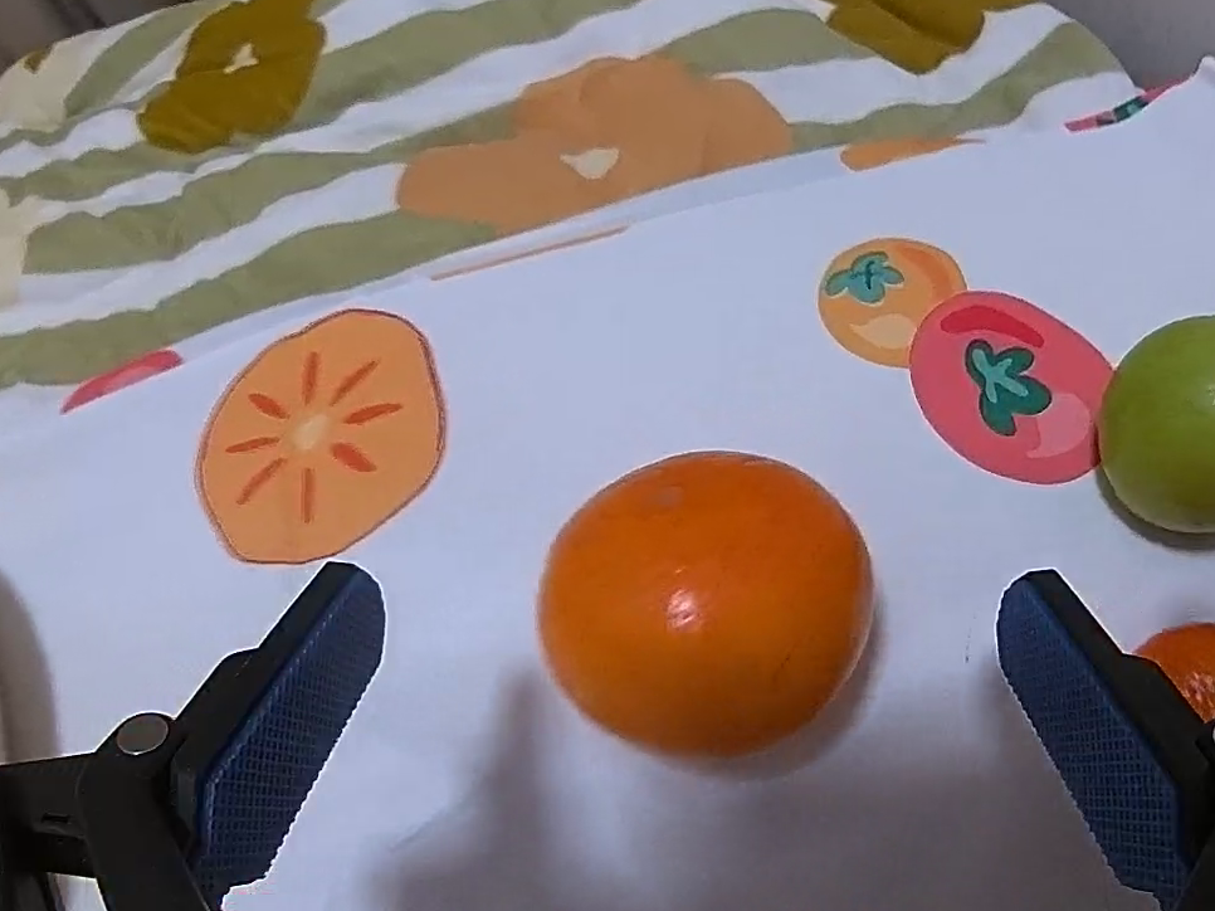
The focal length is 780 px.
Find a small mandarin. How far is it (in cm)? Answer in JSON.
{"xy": [1210, 676], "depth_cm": 11.4}
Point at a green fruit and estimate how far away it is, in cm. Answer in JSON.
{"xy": [1204, 424], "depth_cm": 13.9}
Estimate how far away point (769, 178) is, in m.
0.28
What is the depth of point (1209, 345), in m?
0.14
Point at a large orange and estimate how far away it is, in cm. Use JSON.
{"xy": [707, 600], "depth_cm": 11.9}
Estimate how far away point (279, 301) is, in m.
0.49
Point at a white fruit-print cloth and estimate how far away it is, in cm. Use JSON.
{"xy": [701, 909], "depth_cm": 12.3}
